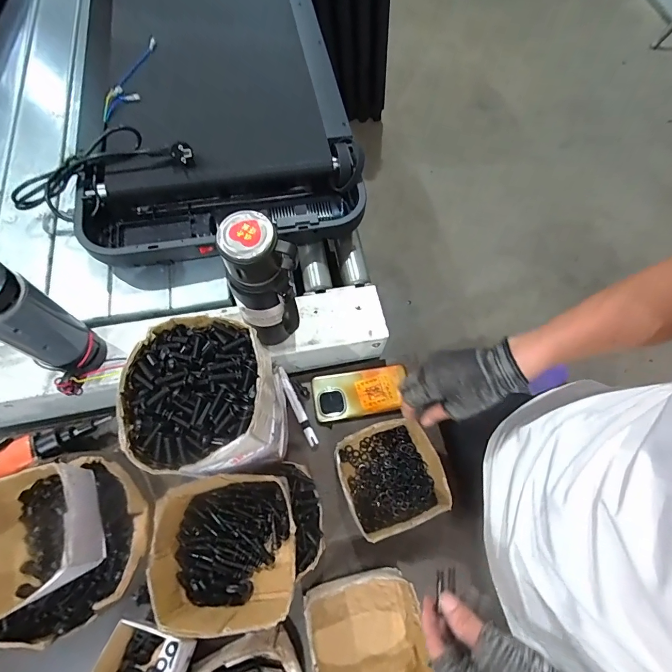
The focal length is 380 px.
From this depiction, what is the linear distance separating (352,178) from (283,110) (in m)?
0.323

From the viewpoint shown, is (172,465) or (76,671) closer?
(172,465)

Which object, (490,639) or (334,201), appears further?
(334,201)

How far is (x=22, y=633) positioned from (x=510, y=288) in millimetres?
1625

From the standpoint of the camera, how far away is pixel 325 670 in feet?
1.648

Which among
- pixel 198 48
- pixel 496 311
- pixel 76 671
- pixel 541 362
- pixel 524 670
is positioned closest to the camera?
pixel 524 670

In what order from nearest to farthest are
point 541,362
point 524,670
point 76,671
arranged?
1. point 524,670
2. point 541,362
3. point 76,671

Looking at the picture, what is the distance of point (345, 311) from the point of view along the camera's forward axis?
2.090 ft

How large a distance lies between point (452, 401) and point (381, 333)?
0.212m

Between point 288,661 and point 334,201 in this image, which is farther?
point 334,201

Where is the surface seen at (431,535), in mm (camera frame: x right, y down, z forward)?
(145, 303, 570)

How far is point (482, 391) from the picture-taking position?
0.416 m

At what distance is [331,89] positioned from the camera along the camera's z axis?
2.379ft

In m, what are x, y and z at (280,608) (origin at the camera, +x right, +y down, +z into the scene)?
(-0.067, 0.330, 0.455)

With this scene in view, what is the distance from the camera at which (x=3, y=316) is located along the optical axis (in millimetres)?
414

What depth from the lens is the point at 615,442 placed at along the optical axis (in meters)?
0.341

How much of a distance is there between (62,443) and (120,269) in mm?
288

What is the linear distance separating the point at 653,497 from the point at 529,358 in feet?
0.581

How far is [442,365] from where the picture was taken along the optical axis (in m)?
0.446

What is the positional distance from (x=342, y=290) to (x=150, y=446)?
0.393 m

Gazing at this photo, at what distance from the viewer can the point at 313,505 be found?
51.1 centimetres

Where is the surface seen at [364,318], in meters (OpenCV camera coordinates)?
(0.047, -0.030, 0.631)

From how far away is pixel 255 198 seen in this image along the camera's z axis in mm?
694
